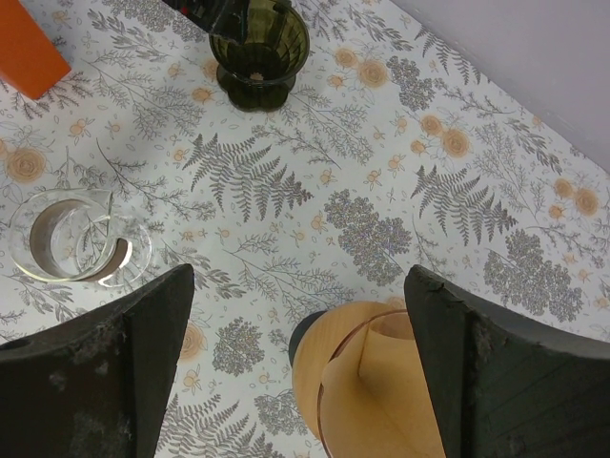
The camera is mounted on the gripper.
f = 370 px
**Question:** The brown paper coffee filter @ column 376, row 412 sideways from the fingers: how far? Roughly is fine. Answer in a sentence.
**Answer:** For the fingers to line up with the brown paper coffee filter @ column 376, row 412, the hand should shift 6 cm to the right.

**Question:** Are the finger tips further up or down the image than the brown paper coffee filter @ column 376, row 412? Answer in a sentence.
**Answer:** In the image, the finger tips appear further up.

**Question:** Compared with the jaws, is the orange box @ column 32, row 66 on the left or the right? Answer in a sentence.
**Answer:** For alignment with the orange box, the direction of travel is left.

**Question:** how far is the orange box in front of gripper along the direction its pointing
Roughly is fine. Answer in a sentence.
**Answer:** The gripper's remaining advance to be level with the orange box is 30 cm.

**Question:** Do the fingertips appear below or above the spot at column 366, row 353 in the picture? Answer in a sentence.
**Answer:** In the picture, the fingertips are above the spot at column 366, row 353.

